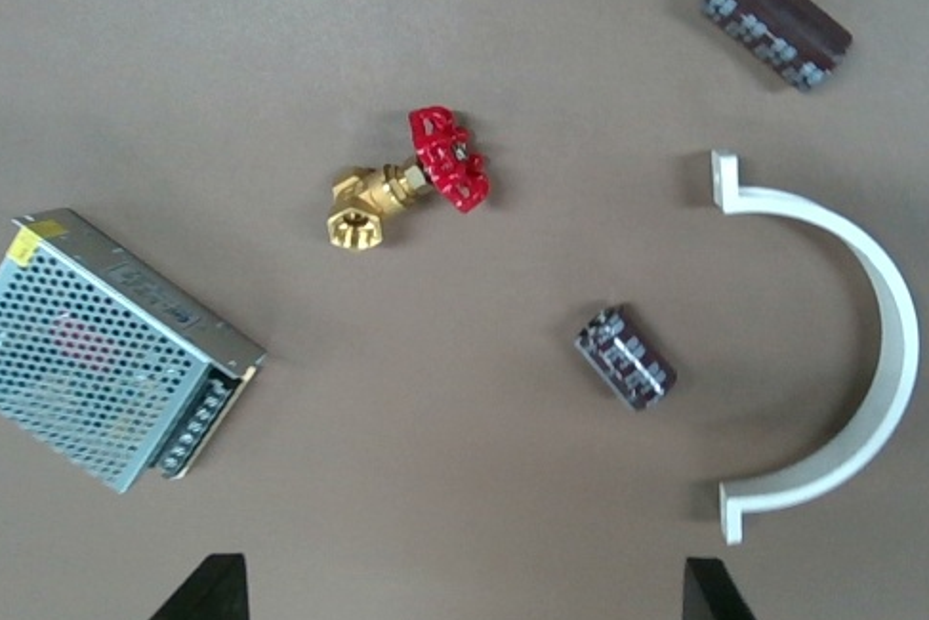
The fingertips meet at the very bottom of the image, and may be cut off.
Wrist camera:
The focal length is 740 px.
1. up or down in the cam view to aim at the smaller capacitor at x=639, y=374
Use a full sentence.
From the wrist cam's viewpoint, getting the tool on the smaller capacitor at x=639, y=374 means going up.
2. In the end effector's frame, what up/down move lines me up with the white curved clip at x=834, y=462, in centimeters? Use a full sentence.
The up/down move of the end effector in its own frame that lines it up with the white curved clip at x=834, y=462 is 2.9 centimeters down.
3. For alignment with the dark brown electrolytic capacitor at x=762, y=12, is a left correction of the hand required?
No
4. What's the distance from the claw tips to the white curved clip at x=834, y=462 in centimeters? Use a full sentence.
Measured from the fingertips, the white curved clip at x=834, y=462 is 27.0 centimeters away.
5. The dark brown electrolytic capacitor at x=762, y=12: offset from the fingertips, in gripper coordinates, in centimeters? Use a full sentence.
Measured from the fingertips in gripper coordinates, the dark brown electrolytic capacitor at x=762, y=12 lies 11.5 centimeters to the right, 17.6 centimeters up and 16.0 centimeters forward.
